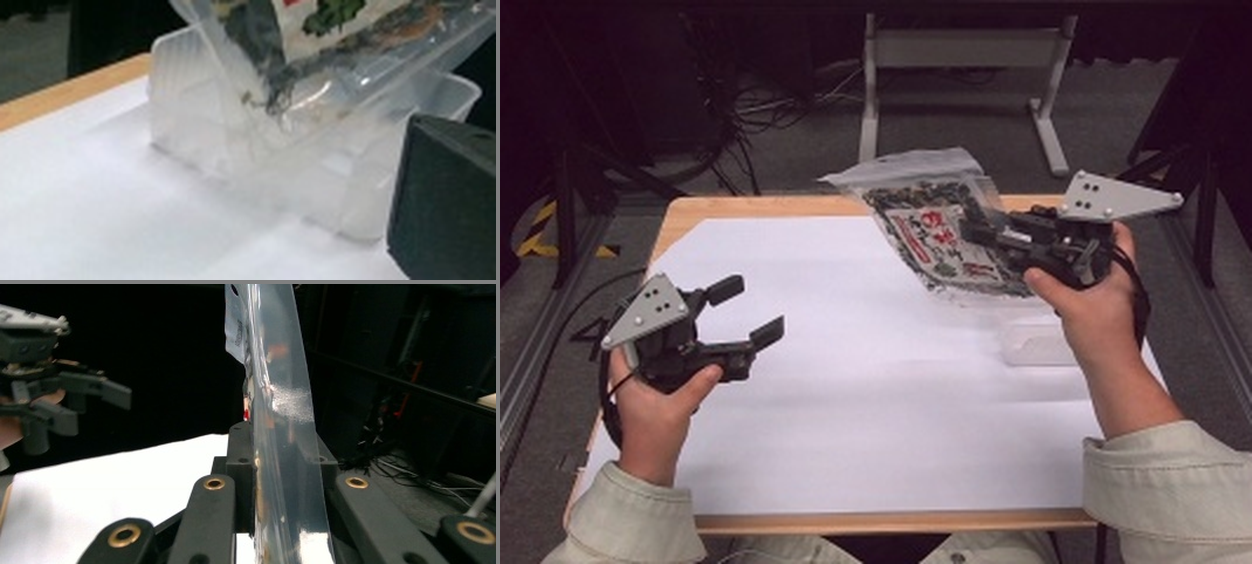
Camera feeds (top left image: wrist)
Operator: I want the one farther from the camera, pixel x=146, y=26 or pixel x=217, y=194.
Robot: Pixel x=146, y=26
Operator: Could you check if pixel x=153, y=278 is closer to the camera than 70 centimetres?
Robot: Yep
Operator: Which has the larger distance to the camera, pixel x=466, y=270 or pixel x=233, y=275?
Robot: Pixel x=233, y=275
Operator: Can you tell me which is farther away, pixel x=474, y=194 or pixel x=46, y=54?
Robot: Pixel x=46, y=54
